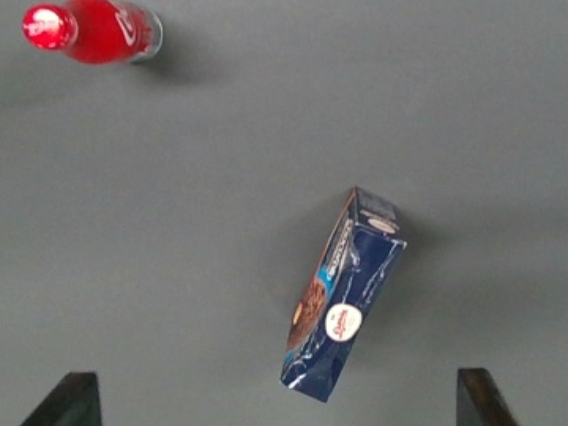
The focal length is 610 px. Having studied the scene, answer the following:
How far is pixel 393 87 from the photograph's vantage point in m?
0.565

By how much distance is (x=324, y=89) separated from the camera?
570 millimetres

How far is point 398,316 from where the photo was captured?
0.635 m

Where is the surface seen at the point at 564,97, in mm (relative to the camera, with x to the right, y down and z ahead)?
(264, -109, 555)

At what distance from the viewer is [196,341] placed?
65.5 cm

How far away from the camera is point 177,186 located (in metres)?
0.608

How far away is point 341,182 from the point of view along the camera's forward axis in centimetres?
59.6

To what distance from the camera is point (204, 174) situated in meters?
0.602

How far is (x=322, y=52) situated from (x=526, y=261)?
0.291 meters

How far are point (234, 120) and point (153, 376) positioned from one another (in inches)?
11.35

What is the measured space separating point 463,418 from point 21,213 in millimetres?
569

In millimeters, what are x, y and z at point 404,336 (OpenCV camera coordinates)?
(127, 129, 641)

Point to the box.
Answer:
(346, 297)

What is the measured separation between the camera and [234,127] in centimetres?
58.7

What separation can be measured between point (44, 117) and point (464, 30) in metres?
0.404
